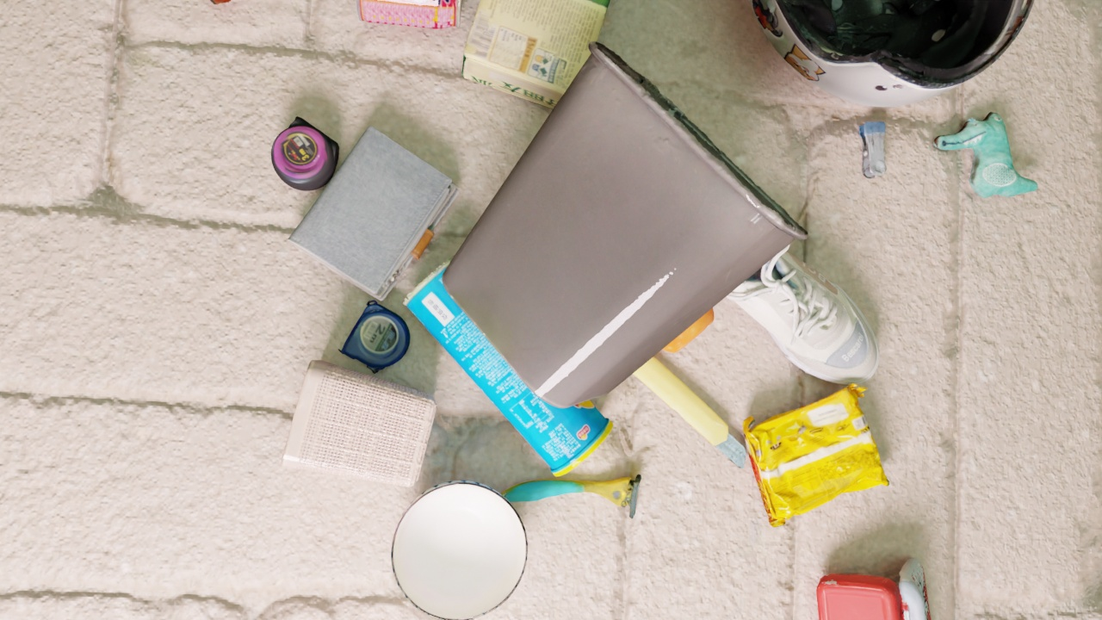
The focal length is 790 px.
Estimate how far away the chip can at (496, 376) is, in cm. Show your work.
Edge pixels: (418, 283), (589, 454)
Actual size parallel to the image plane ~ 21.9 cm
Apparent size = sqrt((589 - 418)**2 + (454 - 283)**2) = 242 px
Depth = focal length * actual size / apparent size = 790 * 21.9 / 242 = 71.5 cm
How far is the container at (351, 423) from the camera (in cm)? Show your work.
Edge pixels: (295, 409), (428, 443)
Actual size parallel to the image plane ~ 12.0 cm
Apparent size = sqrt((428 - 295)**2 + (443 - 409)**2) = 137 px
Depth = focal length * actual size / apparent size = 790 * 12.0 / 137 = 69.2 cm
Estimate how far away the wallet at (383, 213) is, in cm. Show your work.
Edge pixels: (416, 155), (334, 271)
Actual size parallel to the image plane ~ 13.1 cm
Apparent size = sqrt((416 - 334)**2 + (271 - 155)**2) = 142 px
Depth = focal length * actual size / apparent size = 790 * 13.1 / 142 = 72.9 cm
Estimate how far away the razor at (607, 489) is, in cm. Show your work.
Edge pixels: (503, 493), (635, 510)
Actual size parallel to the image plane ~ 12.4 cm
Apparent size = sqrt((635 - 503)**2 + (510 - 493)**2) = 133 px
Depth = focal length * actual size / apparent size = 790 * 12.4 / 133 = 73.7 cm
